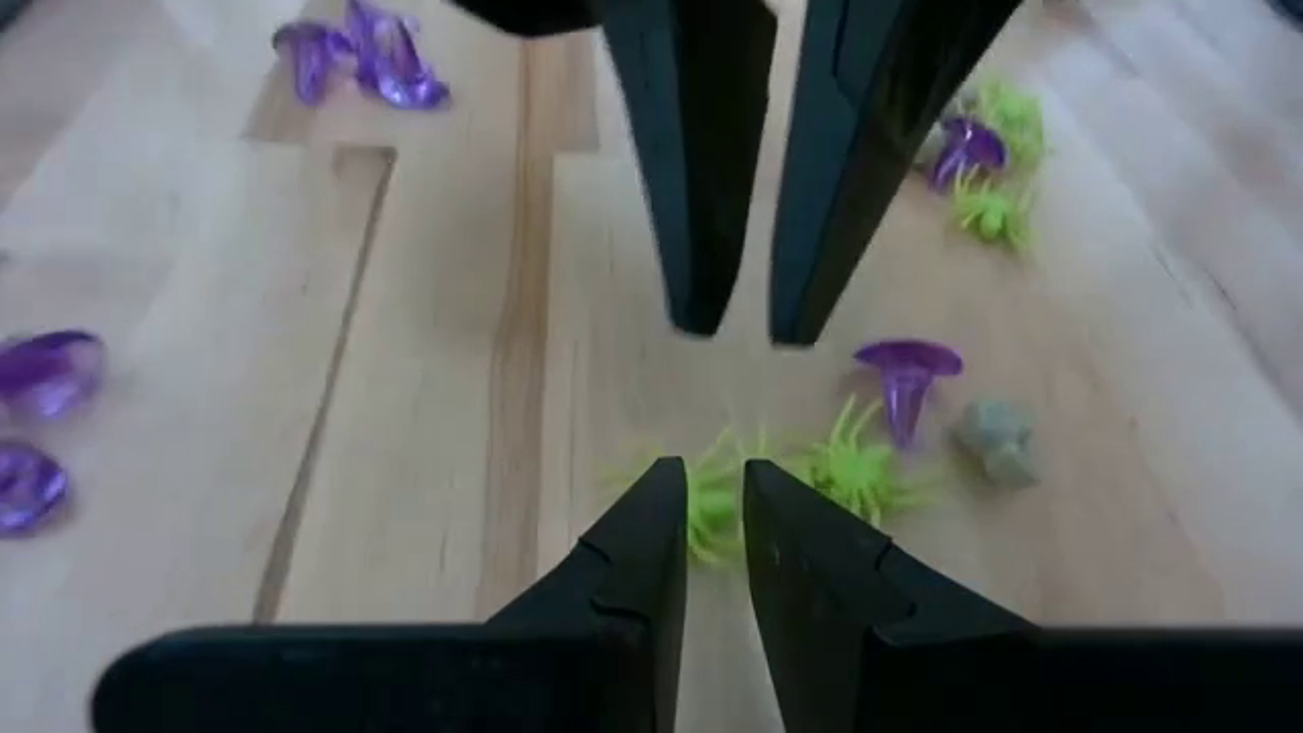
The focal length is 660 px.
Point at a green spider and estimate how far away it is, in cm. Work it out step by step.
Location: (992, 212)
Edge pixels: (954, 198), (1027, 222)
Span in pixels = √((1027 - 954)² + (222 - 198)²) = 77 px
Actual span ≈ 2.2 cm
Depth = focal length × actual span / span in pixels = 660 × 2.2 / 77 = 18.9 cm
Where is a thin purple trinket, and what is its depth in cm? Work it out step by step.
Location: (911, 359)
Edge pixels: (884, 397), (961, 364)
Span in pixels = √((961 - 884)² + (397 - 364)²) = 84 px
Actual span ≈ 1.8 cm
Depth = focal length × actual span / span in pixels = 660 × 1.8 / 84 = 14.1 cm
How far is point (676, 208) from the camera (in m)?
0.110
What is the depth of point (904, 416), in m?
0.145
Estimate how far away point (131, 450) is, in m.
0.125
